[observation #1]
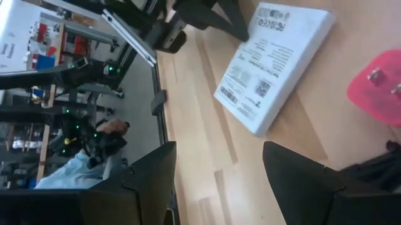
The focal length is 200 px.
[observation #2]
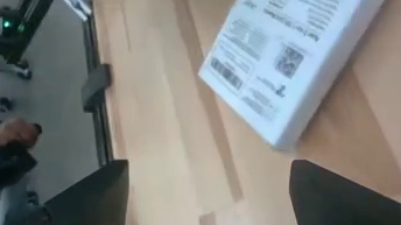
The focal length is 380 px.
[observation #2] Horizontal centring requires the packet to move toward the left.
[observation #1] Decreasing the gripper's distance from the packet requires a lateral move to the right.
